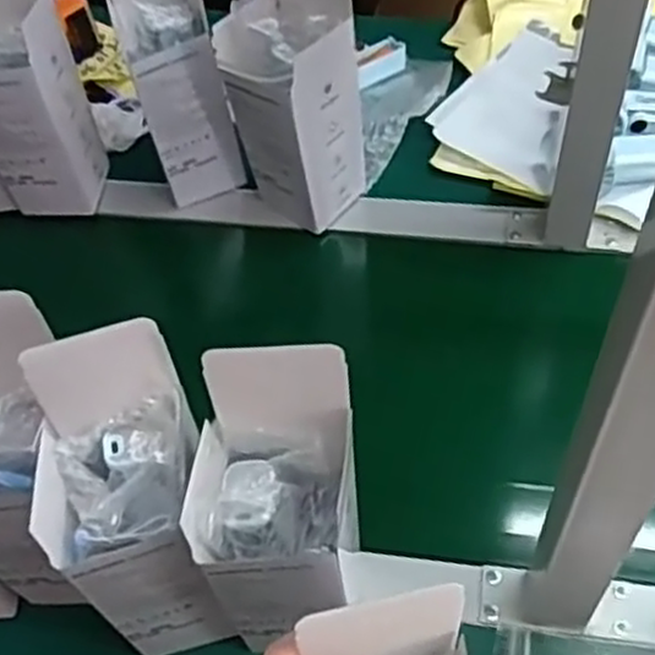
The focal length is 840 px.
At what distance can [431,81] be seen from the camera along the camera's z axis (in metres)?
0.864

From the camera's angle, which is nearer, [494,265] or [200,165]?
[200,165]

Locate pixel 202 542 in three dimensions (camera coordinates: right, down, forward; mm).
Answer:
(-63, 110, 426)

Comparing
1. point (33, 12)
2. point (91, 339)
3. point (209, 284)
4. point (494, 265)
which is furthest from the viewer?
point (494, 265)

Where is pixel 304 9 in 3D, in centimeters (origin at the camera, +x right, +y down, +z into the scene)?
(-1.7, -24.2, 65.5)

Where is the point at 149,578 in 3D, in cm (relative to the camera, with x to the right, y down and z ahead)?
(-9.9, 14.0, 46.6)

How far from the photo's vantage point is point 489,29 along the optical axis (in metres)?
0.914

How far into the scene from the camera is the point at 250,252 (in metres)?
0.898

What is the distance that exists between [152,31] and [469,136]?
30.7cm

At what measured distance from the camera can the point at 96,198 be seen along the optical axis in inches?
31.71

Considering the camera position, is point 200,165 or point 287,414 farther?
point 200,165

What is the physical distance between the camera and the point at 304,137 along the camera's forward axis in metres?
0.680

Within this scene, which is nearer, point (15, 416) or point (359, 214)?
point (15, 416)

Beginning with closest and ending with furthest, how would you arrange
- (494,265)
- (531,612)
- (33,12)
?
(531,612) → (33,12) → (494,265)

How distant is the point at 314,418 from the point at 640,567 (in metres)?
0.288

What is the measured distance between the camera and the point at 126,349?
42.7 cm

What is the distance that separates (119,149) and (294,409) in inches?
20.62

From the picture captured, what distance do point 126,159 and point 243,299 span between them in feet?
0.626

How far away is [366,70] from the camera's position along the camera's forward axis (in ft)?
2.877

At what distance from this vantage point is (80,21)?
0.940 meters

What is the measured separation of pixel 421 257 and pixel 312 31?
0.493 meters

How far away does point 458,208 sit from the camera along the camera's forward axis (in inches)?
30.70

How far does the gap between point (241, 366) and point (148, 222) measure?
0.479m
